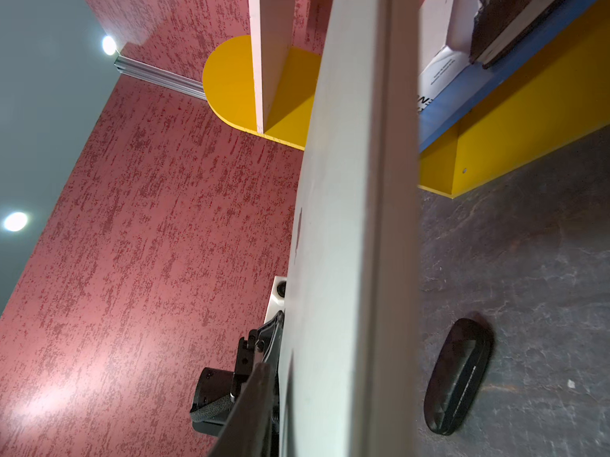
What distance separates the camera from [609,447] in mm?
233

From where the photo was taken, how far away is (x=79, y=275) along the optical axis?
693 mm

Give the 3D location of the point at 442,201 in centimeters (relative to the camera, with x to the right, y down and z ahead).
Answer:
(29.3, -5.4, 57.7)

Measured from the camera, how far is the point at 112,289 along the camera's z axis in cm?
69.8

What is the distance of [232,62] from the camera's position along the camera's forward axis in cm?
52.0

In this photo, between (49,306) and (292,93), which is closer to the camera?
(292,93)

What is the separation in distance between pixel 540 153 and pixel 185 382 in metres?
0.844

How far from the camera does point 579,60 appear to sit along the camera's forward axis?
13.38 inches

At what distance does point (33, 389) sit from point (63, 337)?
0.121 m

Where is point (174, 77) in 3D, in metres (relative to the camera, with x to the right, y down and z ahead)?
(-0.409, -0.440, 0.817)

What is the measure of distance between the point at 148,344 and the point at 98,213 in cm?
36.7

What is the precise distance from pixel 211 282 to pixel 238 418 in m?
0.720

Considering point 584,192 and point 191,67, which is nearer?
point 584,192

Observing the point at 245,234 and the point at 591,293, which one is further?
the point at 245,234

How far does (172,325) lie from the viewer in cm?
70.3

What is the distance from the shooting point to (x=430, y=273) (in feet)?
1.816

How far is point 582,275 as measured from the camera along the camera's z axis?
11.29 inches
